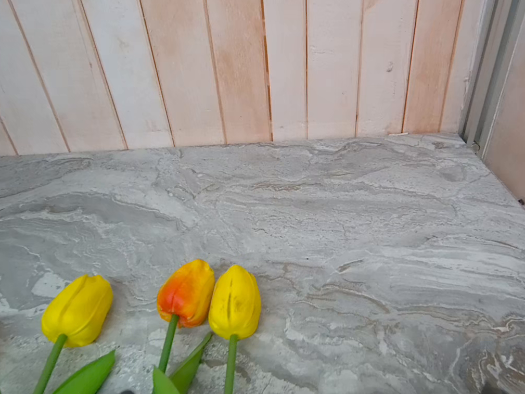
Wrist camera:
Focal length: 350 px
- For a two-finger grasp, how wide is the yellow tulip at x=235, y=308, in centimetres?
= 3.2
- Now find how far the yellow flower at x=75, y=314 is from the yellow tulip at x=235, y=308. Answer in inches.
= 4.0
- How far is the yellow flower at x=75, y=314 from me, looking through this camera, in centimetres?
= 22.2
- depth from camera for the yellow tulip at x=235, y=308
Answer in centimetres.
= 22.1
